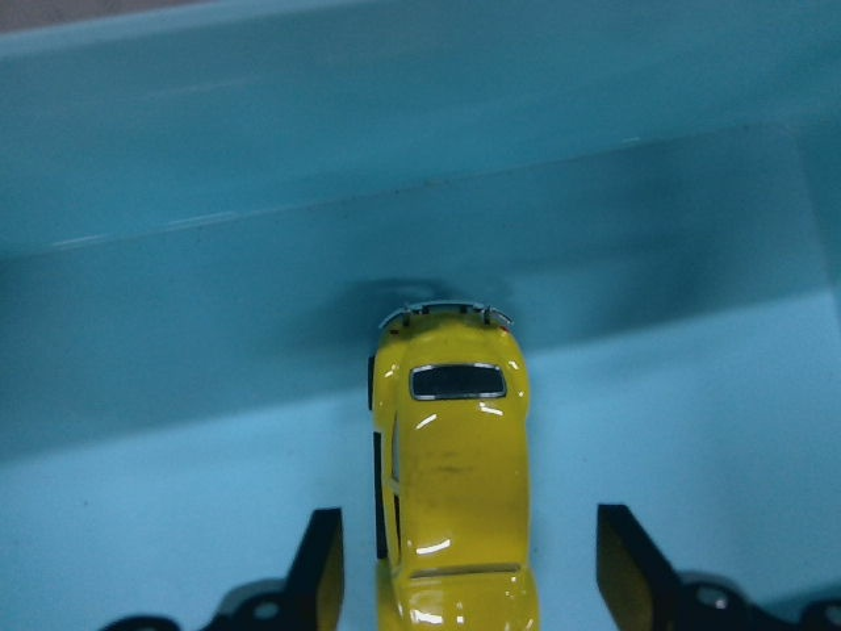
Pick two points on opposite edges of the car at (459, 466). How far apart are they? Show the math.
Physical span ≈ 4.4 cm
Edge pixels: (375, 470), (527, 464)
Span in the image = √((527 - 375)² + (470 - 464)²) = 152 px
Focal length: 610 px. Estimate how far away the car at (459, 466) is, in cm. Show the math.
Distance from the camera = focal length × physical span / span in the image = 610 × 4.4 / 152 = 17.7 cm
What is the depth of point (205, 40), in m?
0.100
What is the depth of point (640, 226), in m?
0.212
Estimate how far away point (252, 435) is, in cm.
19.9
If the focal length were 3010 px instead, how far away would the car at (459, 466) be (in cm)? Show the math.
Distance from the camera = focal length × physical span / span in the image = 3010 × 4.4 / 152 = 87.1 cm
